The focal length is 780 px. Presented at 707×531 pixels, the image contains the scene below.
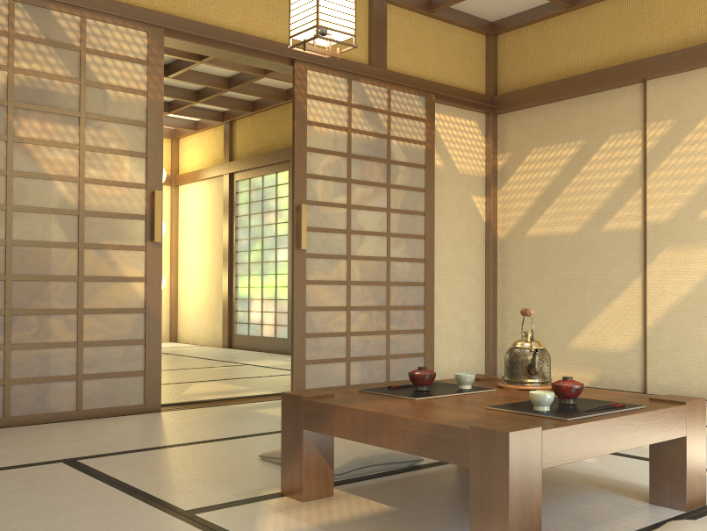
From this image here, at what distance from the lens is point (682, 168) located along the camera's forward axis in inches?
209

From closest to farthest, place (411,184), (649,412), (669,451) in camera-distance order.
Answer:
1. (649,412)
2. (669,451)
3. (411,184)

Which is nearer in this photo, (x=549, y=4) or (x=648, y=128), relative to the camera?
(x=648, y=128)

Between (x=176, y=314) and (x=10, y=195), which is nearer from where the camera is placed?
(x=10, y=195)

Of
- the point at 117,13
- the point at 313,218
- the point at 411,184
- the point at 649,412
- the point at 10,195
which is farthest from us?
the point at 411,184

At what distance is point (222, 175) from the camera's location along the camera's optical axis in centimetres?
1021

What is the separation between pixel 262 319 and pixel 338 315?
412 cm

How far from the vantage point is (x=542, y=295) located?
621 cm

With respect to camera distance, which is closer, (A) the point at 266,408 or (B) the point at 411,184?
(A) the point at 266,408

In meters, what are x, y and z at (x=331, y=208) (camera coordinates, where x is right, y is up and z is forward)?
(-0.15, 0.40, 5.42)

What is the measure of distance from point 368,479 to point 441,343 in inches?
134

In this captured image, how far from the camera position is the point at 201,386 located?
227 inches

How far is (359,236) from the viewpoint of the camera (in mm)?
5570

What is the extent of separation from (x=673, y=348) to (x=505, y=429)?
3849 mm

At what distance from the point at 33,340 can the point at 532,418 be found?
9.71ft

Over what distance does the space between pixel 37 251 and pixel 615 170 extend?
3.99 metres

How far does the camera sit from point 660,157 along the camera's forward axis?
5.43 metres

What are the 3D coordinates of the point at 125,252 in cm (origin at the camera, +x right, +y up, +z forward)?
(-130, 7, 448)

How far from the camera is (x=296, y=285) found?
520 centimetres

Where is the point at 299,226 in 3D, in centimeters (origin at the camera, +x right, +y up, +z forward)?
(-36, 26, 524)

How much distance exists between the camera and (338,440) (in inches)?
127

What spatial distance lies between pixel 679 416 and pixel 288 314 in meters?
6.78

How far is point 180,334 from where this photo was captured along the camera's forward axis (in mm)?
11049
